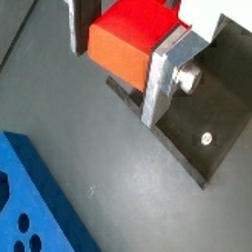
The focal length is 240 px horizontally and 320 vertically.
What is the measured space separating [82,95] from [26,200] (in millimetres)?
129

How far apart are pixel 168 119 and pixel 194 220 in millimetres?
90

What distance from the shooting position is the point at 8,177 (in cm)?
30.6

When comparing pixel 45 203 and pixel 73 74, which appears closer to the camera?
pixel 45 203

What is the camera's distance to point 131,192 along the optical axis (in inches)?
11.96

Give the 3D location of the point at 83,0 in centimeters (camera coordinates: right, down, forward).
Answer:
(-2.6, -5.7, 14.3)

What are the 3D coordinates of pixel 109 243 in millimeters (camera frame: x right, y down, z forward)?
(-21, 112, 306)

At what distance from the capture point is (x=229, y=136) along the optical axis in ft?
0.880

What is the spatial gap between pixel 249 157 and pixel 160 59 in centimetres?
20.1

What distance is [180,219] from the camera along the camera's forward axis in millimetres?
283

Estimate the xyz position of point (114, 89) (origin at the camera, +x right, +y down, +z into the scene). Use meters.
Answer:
(-0.012, -0.028, 0.250)

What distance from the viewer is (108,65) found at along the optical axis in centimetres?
15.8

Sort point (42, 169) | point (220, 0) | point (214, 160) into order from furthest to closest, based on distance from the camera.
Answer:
point (42, 169), point (214, 160), point (220, 0)

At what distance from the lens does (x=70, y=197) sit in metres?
0.330

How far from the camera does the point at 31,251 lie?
28.5cm

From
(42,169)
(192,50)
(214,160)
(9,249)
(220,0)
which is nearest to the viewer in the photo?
(220,0)

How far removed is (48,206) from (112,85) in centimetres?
13.8

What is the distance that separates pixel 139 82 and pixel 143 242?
0.191 meters

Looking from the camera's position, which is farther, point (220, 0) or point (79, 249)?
point (79, 249)

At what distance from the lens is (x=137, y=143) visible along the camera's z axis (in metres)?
0.307

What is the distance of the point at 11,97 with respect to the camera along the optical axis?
382mm
